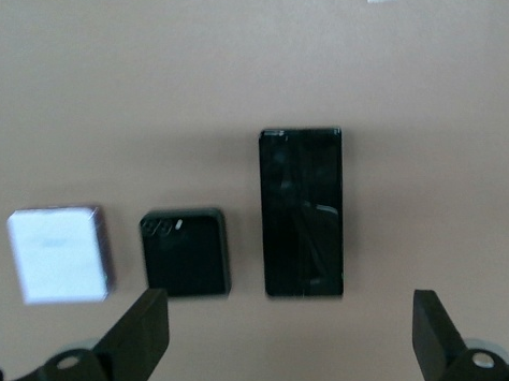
Turn the photo upside down with a half-turn. Is the pale phone located at <60, 252> then to the left or right of the small black phone located at <187, 252>?
(A) left (B) right
=> B
If this image is rotated 90 degrees counterclockwise, would the pale phone located at <60, 252> end up above or below the gripper?
(A) above (B) below
=> B
